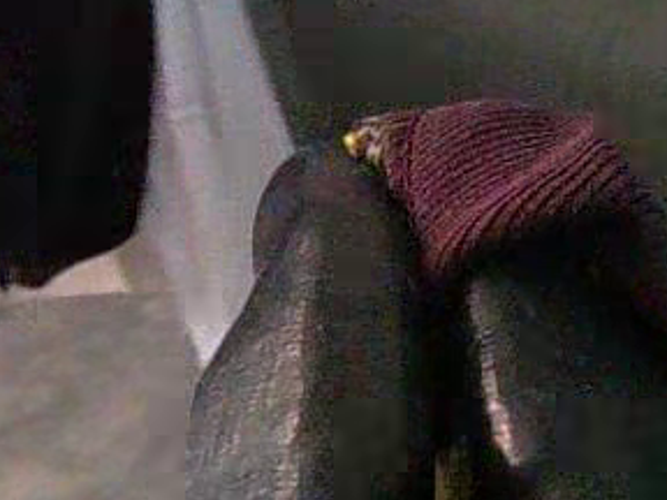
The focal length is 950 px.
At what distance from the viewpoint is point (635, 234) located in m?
0.068

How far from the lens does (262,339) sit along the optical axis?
2.62 inches

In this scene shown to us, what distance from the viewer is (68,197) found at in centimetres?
58.9

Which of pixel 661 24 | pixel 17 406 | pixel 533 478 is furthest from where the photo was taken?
pixel 17 406

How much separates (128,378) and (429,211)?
980 millimetres

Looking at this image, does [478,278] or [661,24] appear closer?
[478,278]

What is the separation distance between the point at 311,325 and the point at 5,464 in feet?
3.205

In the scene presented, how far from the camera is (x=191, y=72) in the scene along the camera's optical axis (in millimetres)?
559

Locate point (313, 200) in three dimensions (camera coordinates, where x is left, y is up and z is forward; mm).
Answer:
(2, 4, 75)

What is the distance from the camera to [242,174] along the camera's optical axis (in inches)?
24.04

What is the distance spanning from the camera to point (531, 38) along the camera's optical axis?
0.691m

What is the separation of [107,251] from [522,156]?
61.0cm

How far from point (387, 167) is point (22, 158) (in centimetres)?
52.1

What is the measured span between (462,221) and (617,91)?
0.632m

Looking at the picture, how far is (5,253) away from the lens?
0.610m

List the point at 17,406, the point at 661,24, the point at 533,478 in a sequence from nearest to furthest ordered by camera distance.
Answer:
the point at 533,478 → the point at 661,24 → the point at 17,406

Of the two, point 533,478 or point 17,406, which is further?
point 17,406

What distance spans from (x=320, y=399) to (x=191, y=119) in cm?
53.6

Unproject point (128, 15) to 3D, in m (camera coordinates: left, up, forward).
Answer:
(0.116, 0.133, 0.522)

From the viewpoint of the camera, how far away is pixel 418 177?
2.93 inches

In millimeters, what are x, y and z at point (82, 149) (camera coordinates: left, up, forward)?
(152, 61, 568)

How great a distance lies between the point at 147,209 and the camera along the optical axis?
0.641m
